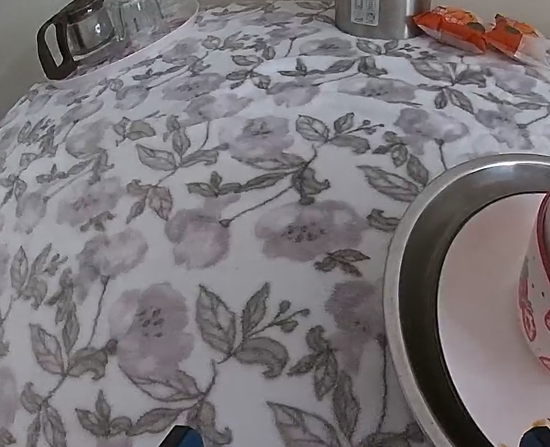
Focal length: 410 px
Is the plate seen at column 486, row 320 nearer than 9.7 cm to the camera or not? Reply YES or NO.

NO

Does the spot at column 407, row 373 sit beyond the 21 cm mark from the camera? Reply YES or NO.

NO

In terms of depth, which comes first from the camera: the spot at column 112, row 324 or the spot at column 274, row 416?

the spot at column 274, row 416

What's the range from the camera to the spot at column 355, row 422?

20.2 cm

